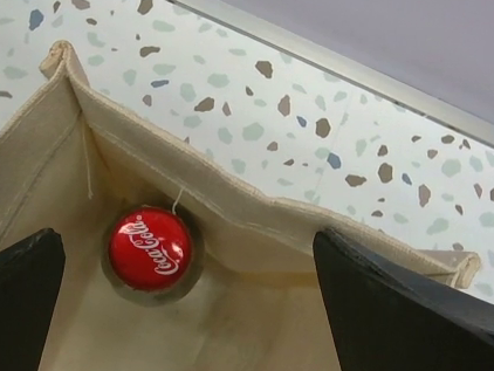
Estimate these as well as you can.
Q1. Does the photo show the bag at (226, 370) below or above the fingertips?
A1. below

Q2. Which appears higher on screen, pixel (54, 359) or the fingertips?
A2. the fingertips

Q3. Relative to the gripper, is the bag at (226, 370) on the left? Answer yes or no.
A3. no

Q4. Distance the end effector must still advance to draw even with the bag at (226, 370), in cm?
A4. 1.7 cm

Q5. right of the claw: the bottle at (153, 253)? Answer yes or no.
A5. no

